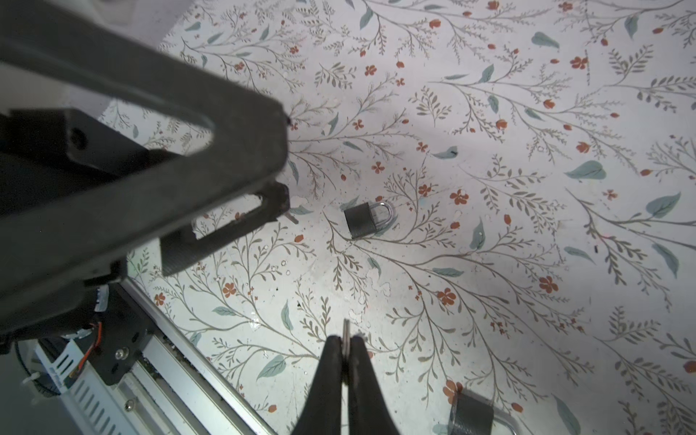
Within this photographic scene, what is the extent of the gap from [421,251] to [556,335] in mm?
127

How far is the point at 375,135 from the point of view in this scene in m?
0.30

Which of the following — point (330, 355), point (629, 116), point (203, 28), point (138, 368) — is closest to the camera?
point (330, 355)

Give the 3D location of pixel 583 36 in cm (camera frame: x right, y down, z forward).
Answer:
(27.5, -19.0, 28.1)

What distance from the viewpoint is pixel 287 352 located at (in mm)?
247

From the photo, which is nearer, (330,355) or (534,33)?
(330,355)

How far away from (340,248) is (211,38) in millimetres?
411

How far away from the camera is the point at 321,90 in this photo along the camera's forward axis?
335mm

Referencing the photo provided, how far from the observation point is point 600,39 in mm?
276

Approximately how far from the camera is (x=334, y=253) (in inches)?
10.50

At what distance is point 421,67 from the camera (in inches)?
12.32

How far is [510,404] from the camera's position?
20.1cm

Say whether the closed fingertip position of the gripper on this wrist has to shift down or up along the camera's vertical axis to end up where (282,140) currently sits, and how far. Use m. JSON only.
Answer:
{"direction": "up", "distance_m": 0.066}

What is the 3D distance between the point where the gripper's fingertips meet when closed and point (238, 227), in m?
0.09

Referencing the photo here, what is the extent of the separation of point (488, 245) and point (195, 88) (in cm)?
26.0

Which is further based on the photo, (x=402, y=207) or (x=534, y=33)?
(x=534, y=33)

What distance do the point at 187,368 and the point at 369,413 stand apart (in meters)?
0.29

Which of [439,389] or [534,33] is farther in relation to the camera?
[534,33]

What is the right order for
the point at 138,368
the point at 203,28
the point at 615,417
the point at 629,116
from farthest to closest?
the point at 203,28
the point at 138,368
the point at 629,116
the point at 615,417

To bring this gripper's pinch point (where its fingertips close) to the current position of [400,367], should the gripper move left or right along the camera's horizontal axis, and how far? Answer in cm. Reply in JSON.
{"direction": "right", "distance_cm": 5.1}

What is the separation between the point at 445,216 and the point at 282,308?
0.643 ft

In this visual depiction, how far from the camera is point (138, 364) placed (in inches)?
10.76

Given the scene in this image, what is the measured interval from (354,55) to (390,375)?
0.37 m

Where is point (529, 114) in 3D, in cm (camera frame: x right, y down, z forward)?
(20.2, -10.1, 26.8)

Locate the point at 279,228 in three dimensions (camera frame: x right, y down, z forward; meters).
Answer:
(-0.078, 0.018, 0.288)

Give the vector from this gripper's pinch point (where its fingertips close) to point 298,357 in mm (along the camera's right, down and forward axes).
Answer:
(-47, 87, 149)

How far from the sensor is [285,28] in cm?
38.4
